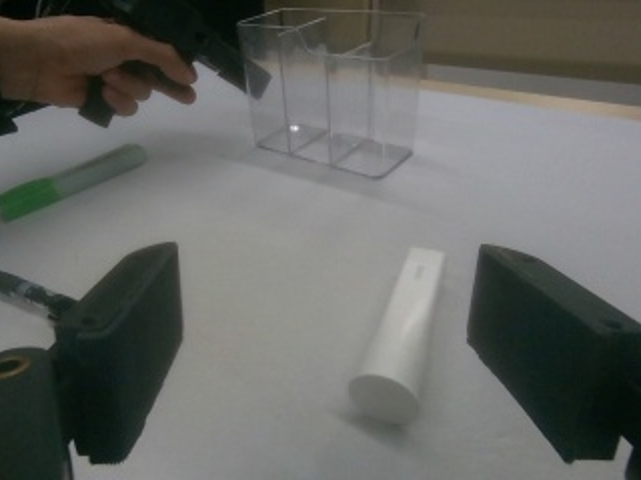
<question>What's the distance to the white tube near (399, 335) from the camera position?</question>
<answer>17.8 cm.</answer>
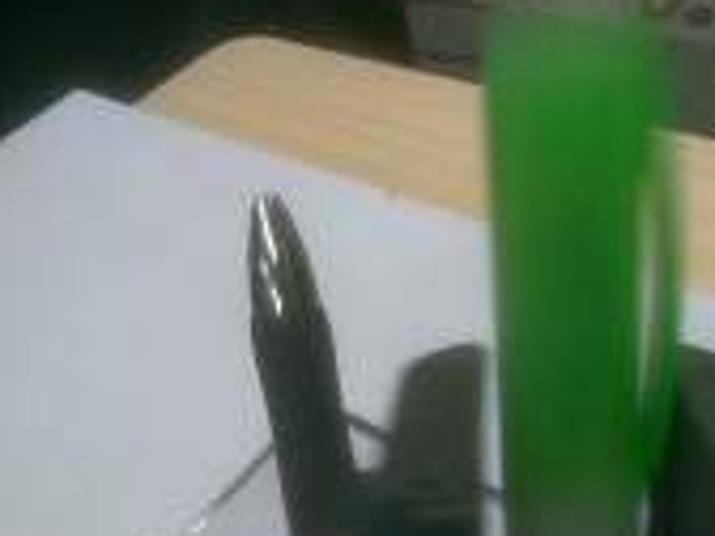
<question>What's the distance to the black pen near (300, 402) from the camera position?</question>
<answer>11.4 cm.</answer>
